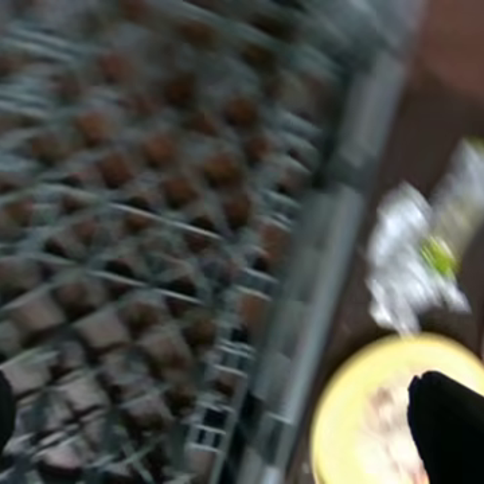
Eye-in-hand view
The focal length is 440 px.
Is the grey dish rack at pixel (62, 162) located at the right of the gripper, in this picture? no
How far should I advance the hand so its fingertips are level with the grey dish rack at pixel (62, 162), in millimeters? 269
